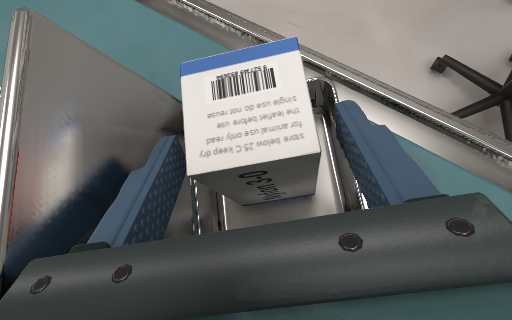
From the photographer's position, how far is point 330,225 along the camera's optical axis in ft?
0.205

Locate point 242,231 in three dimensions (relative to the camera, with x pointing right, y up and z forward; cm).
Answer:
(-0.3, -1.7, 6.7)

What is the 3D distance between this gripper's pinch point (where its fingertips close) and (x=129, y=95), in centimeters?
7.8

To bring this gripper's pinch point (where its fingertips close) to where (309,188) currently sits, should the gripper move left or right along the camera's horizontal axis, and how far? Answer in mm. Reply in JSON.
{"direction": "right", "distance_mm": 36}

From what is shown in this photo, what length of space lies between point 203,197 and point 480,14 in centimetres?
138.9

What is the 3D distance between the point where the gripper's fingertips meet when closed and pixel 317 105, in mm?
111

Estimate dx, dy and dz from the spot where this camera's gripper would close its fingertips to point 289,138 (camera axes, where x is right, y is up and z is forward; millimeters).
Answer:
(14, -4, -29)

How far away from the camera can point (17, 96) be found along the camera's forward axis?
0.111m

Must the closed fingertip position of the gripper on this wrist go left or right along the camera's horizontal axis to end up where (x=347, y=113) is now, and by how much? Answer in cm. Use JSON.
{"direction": "right", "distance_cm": 4.1}

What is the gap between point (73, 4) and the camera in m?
0.341

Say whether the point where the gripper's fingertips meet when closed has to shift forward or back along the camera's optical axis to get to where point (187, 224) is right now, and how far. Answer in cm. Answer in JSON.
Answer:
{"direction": "forward", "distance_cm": 3.2}

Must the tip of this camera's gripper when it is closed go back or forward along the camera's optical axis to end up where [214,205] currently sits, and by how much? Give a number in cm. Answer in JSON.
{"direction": "forward", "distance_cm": 7.9}

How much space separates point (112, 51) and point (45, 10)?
0.123 meters

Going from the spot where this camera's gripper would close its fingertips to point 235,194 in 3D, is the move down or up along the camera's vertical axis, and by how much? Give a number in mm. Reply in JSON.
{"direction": "down", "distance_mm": 35}

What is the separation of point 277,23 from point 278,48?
1235 millimetres

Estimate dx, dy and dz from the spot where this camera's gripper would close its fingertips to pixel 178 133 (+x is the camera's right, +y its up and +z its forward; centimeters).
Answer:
(-5.4, 0.5, 4.7)

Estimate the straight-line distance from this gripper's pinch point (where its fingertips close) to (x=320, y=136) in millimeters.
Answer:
105

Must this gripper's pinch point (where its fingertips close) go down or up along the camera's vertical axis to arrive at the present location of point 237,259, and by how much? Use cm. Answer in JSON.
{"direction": "down", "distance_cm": 3.4}

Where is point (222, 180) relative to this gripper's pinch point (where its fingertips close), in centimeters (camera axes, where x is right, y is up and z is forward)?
(-1.7, -2.3, -1.0)

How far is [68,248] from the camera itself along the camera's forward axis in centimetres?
11.4
